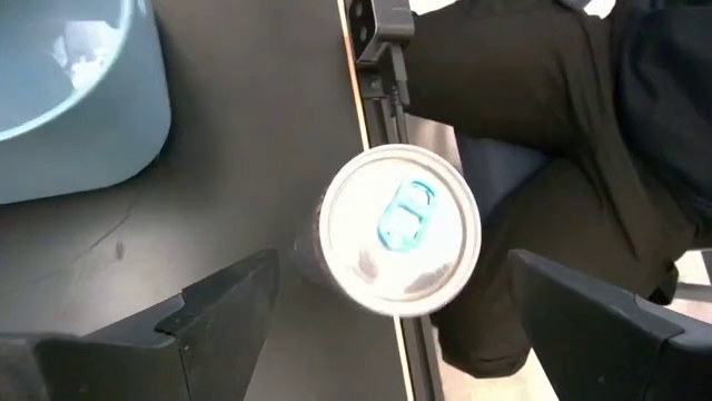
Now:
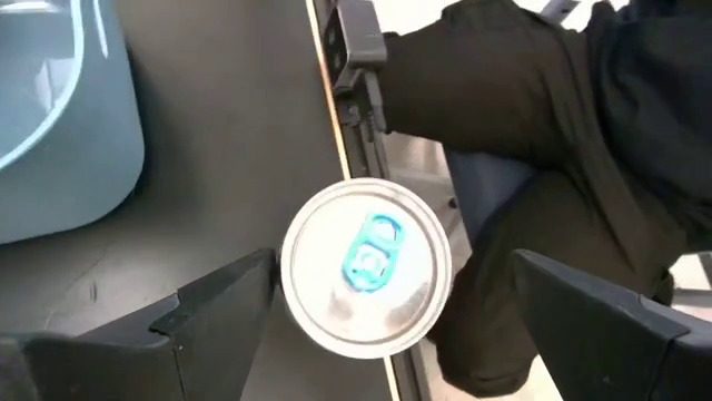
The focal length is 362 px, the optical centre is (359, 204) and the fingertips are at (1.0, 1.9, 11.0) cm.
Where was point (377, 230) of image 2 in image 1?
[412, 194]
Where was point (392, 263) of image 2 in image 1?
[424, 227]
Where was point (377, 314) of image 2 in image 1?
[406, 274]
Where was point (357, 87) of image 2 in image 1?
[382, 61]
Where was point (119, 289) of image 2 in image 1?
[142, 250]
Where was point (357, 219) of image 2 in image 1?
[393, 183]
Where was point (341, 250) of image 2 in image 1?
[377, 211]
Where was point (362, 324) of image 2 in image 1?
[390, 283]
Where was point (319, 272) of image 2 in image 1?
[355, 230]
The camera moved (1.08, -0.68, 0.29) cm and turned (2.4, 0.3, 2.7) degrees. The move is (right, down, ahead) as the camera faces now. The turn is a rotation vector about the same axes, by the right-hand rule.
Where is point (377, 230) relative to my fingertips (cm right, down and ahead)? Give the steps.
Same point in image 1: (412, 194)
Lens distortion: small
With the camera's turn undone = (412, 194) rotated by (-2.4, -0.3, -2.7) degrees = (410, 207)
Disparity in x = 410 - 377 = 33 px
Pixels from centre = 410 - 359 = 51 px
Depth = (focal length * move right - pixels from centre * move ahead) / disparity = (362 * 1.08 - 51 * 0.29) / 33 = (390.96 - 14.79) / 33 = 376.17 / 33 = 11.4 cm
Right of the camera = (x - centre x) * depth / focal length = (377 - 359) * 11.4 / 362 = 0.6 cm
Down from the camera = (y - centre y) * depth / focal length = (230 - 204) * 11.4 / 362 = 0.8 cm
Offset = (right, down, depth) - fingertips = (0.6, 0.8, 11.4) - (1.0, 1.9, 11.0) = (-0.4, -1.1, 0.4) cm
Between the fingers? maybe
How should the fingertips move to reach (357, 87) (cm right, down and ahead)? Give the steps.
Same point in image 1: (382, 61)
Lens distortion: small
With the camera's turn undone = (382, 61) rotated by (-2.4, -0.3, -2.7) degrees = (373, 77)
Disparity in x = 373 - 357 = 16 px
Pixels from centre = 373 - 359 = 14 px
Depth = (focal length * move right - pixels from centre * move ahead) / disparity = (362 * 1.08 - 14 * 0.29) / 16 = (390.96 - 4.06) / 16 = 386.9 / 16 = 24.2 cm
Right of the camera = (x - centre x) * depth / focal length = (357 - 359) * 24.2 / 362 = -0.1 cm
Down from the camera = (y - centre y) * depth / focal length = (87 - 204) * 24.2 / 362 = -7.8 cm
Offset = (right, down, depth) - fingertips = (-0.1, -7.8, 24.2) - (1.0, 1.9, 11.0) = (-1.1, -9.7, 13.2) cm
Between the fingers? no
